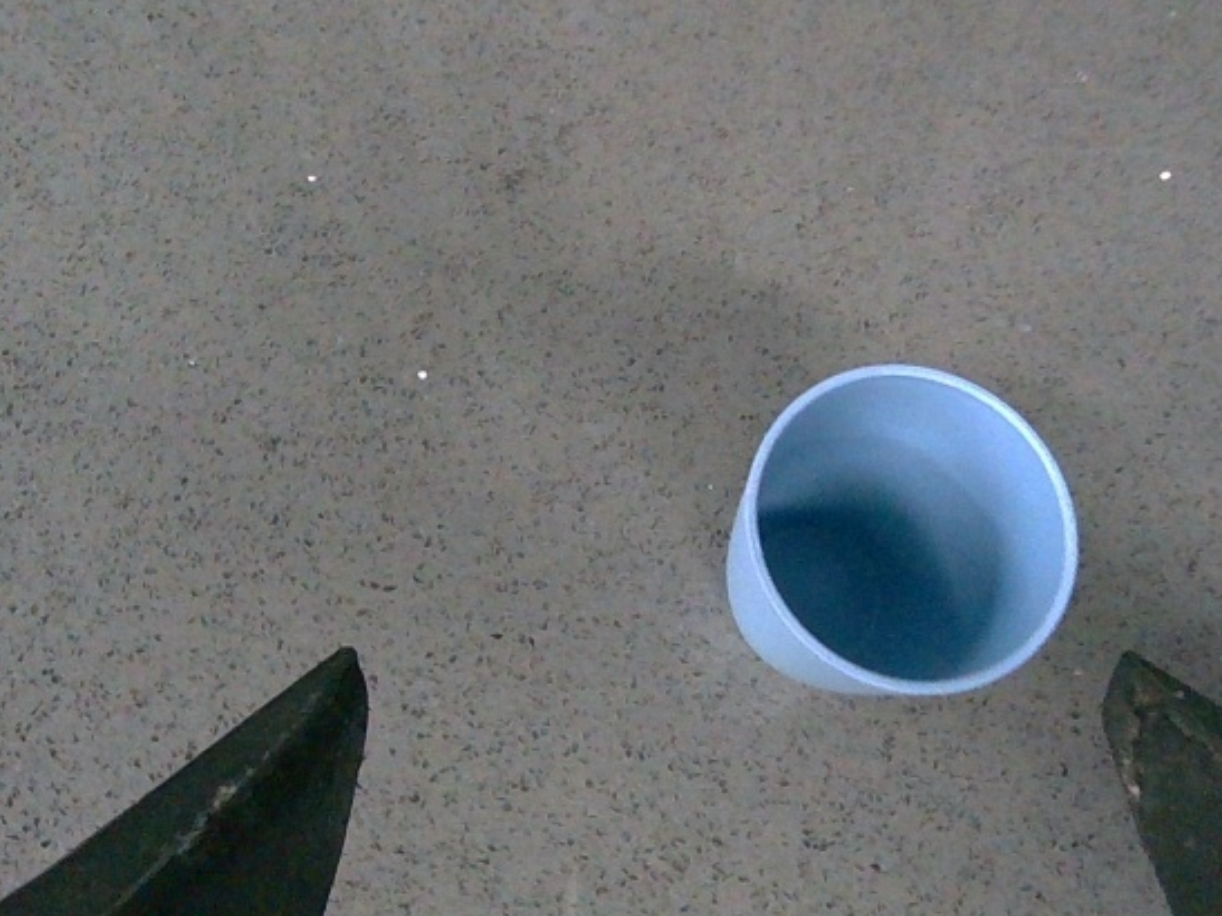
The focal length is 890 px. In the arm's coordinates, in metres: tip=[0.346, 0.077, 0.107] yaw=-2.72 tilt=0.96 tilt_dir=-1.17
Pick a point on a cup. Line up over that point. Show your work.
Cup: at (903, 550)
Going straight down, the gripper lands at: (641, 823)
Error right in the picture ~ 0.082 m
Error up in the picture ~ 0.082 m
Picture right, in the arm's axes = (cos(yaw), sin(yaw)) = (cos(-2.72), sin(-2.72)) = (-0.912, -0.409)
Picture up, in the arm's axes = (-sin(yaw), cos(yaw)) = (0.409, -0.912)
Move = error right * picture right + error up * picture up = 0.082 * (-0.912, -0.409) + 0.082 * (0.409, -0.912) = (-0.041, -0.108) m
Target = tip + move = (0.346, 0.077) + (-0.041, -0.108) = (0.305, -0.031) m
Length of the move = sqrt((-0.041)**2 + (-0.108)**2) = 0.116 m
Lined up to begin with (within 0.02 m)? 0.116 >= 0.02, so no
